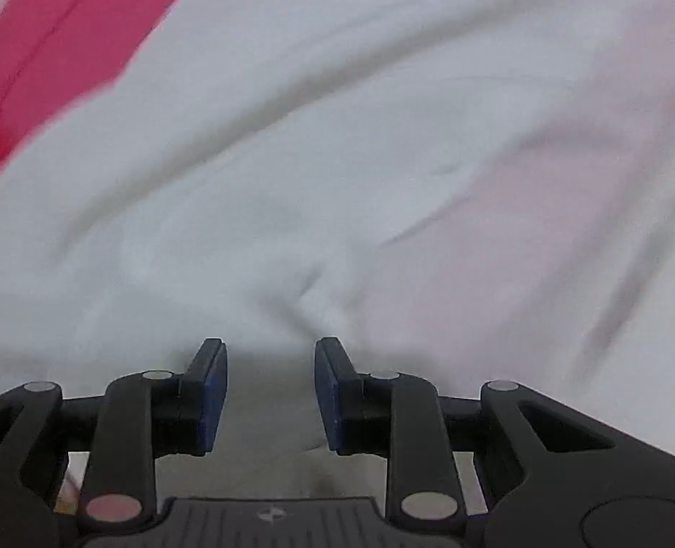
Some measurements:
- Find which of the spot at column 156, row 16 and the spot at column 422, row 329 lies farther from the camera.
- The spot at column 156, row 16
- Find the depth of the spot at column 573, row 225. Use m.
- 0.190 meters
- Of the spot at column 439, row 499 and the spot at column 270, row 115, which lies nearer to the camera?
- The spot at column 439, row 499
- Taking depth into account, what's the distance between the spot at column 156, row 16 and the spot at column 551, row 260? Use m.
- 0.212 meters
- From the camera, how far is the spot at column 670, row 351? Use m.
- 0.173 meters
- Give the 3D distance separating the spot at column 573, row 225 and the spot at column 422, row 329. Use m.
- 0.070 meters
